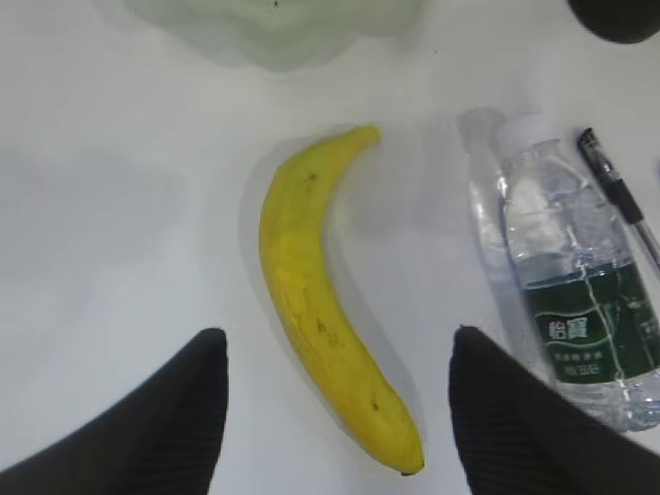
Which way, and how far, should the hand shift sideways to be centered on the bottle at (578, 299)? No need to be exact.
13cm to the right

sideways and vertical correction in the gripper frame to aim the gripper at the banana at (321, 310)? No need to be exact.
1cm to the left, 6cm down

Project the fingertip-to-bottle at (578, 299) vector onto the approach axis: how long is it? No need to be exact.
14cm

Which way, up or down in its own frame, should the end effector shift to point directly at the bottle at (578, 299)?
down

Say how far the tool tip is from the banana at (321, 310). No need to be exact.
14cm

